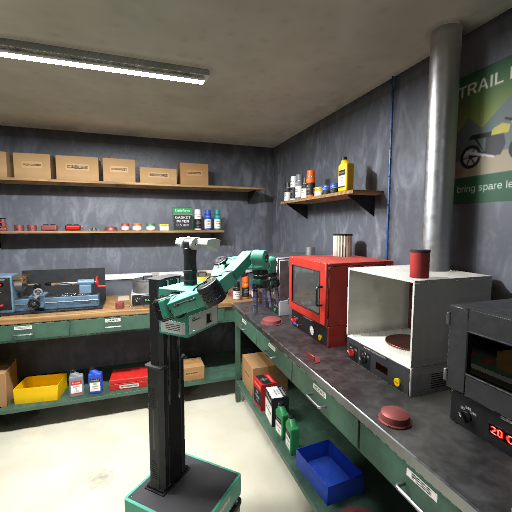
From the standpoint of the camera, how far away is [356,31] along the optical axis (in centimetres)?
144.6

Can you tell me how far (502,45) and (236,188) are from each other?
222.7 centimetres

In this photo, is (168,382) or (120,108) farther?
(120,108)

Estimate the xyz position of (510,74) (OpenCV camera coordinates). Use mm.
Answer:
(986, -703, 1295)

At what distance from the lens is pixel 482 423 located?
102.2 cm

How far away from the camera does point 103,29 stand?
1432 millimetres

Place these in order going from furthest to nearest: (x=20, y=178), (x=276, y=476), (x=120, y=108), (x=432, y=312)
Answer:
1. (x=20, y=178)
2. (x=120, y=108)
3. (x=276, y=476)
4. (x=432, y=312)

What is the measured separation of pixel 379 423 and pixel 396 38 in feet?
5.247

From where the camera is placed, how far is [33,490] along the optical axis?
76.97 inches

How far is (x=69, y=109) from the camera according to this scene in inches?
95.11

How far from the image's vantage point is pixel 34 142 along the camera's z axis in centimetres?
288.5

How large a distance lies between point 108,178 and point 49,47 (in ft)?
4.523

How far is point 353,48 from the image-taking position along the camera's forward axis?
5.199 ft

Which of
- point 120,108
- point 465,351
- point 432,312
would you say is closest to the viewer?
point 465,351

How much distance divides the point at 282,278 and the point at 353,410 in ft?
4.109

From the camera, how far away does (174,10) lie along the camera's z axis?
4.285 ft

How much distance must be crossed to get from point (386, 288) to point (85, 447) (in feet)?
7.495

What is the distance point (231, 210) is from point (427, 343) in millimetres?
2537

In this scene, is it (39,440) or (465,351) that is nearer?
(465,351)

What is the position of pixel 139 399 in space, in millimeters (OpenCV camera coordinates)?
(-1039, 1280, 2982)

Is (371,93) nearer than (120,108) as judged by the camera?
Yes

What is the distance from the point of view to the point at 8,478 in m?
2.048

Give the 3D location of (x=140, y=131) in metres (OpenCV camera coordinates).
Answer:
(-1.029, -1.109, 2.977)
